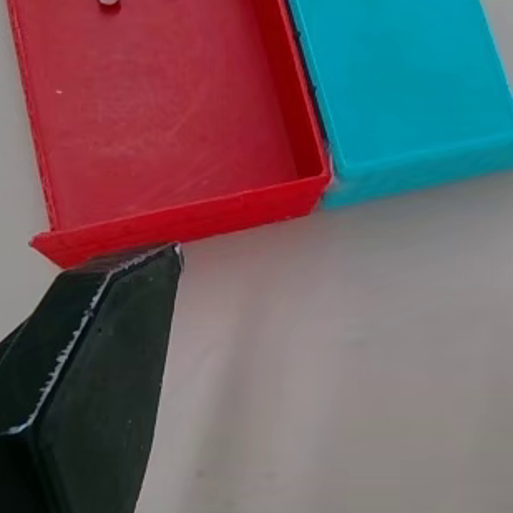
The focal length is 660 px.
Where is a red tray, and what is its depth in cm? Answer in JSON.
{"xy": [175, 125], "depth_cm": 18.8}
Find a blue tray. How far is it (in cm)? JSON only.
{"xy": [410, 88], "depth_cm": 20.8}
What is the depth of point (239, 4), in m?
0.202
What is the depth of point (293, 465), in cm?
17.3
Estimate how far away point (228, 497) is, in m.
0.168
